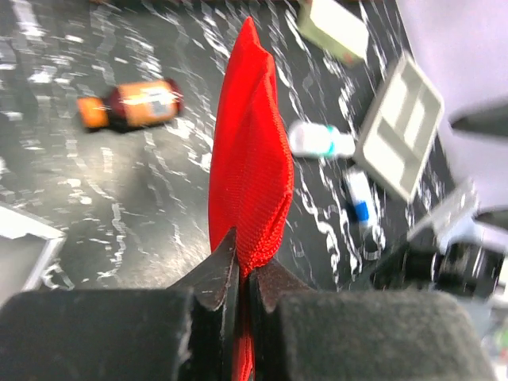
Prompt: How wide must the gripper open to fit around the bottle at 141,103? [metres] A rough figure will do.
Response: Just about 0.04 m.

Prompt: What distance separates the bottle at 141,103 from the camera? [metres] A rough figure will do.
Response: 0.32 m or so.

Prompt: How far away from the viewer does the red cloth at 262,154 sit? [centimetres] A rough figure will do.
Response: About 10 cm.

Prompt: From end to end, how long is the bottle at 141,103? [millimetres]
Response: Roughly 101 mm.

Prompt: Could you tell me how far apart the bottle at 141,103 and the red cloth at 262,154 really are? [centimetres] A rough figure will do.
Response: Estimated: 25 cm.

